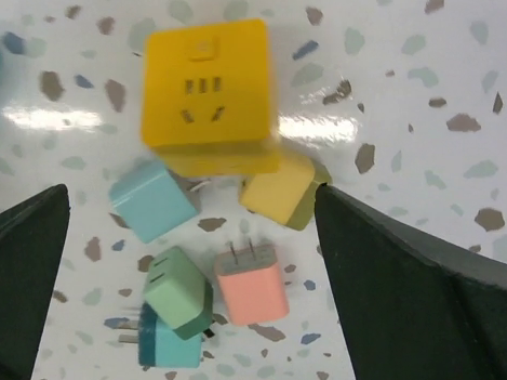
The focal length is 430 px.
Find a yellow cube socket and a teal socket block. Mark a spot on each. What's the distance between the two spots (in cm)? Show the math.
Yellow cube socket: at (211, 95), depth ≈ 18.8 cm
Teal socket block: at (154, 200), depth ≈ 25.9 cm
Difference in the image plane ≈ 6.4 cm
Depth difference = 25.9 - 18.8 = 7.1 cm
Total distance = √(difference in the image plane² + depth difference²) = √(6.4² + 7.1²) = 9.6 cm
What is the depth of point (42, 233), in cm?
12.6
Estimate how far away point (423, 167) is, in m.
0.272
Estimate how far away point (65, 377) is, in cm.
34.9
